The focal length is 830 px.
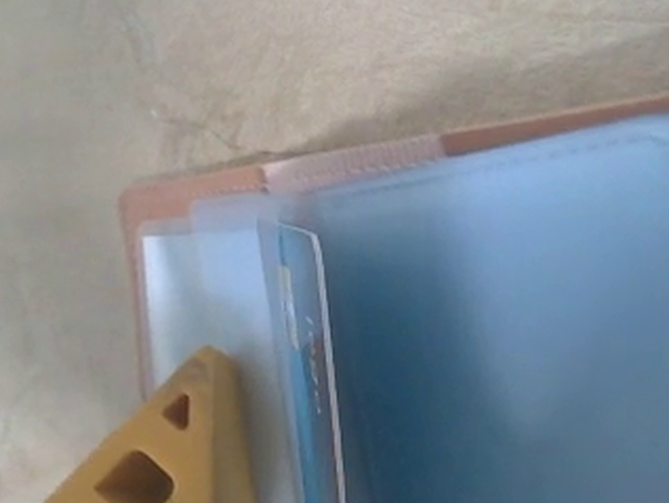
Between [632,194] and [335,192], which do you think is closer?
[632,194]

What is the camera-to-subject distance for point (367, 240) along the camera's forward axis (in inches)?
4.44

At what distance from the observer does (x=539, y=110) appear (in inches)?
3.69

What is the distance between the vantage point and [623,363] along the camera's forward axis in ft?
0.264

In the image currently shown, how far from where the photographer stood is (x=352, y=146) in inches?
4.77

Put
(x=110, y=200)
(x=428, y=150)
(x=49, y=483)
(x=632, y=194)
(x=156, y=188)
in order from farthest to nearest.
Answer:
(x=49, y=483)
(x=110, y=200)
(x=156, y=188)
(x=428, y=150)
(x=632, y=194)

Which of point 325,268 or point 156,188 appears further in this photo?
point 156,188

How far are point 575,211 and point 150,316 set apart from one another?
0.112m

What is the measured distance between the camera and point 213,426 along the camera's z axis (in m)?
0.139

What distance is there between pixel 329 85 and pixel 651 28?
2.03 inches

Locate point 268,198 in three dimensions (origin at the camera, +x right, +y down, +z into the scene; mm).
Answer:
(-11, -8, 135)

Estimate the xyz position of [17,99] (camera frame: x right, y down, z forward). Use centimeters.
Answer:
(-8.5, -4.0, 22.8)

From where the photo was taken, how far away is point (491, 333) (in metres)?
0.095

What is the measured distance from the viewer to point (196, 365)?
0.145 meters

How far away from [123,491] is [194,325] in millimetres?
36

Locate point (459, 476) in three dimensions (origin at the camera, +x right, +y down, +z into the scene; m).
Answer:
(0.016, 0.029, 0.103)

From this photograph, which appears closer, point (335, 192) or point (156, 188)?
point (335, 192)

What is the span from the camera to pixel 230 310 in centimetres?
14.8

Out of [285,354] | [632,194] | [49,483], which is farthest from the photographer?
[49,483]

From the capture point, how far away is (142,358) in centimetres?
19.3

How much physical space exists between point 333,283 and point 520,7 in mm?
46

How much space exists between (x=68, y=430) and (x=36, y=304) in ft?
0.138
